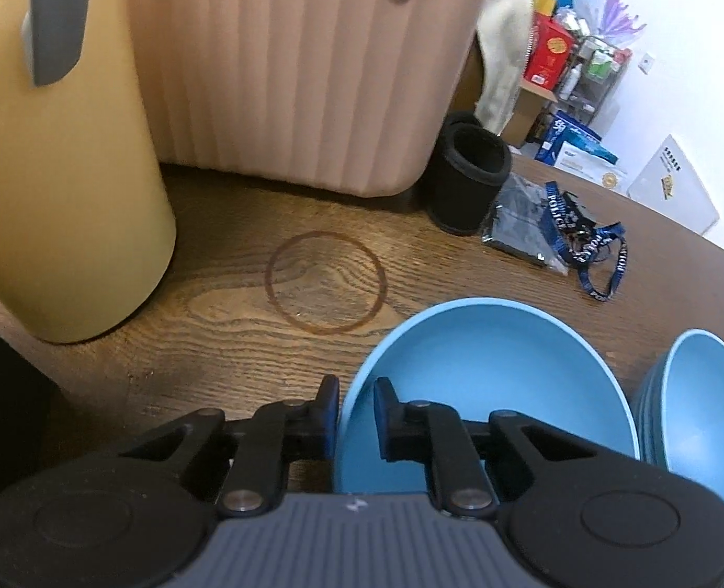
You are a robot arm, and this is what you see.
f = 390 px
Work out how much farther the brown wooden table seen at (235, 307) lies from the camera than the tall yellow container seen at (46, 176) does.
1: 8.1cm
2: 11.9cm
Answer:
2
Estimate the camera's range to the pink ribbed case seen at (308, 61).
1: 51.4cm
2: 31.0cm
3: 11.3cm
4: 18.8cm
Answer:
4
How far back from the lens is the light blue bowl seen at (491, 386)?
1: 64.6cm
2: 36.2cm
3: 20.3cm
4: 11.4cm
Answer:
3
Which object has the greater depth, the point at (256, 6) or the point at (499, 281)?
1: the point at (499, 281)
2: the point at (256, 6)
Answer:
1
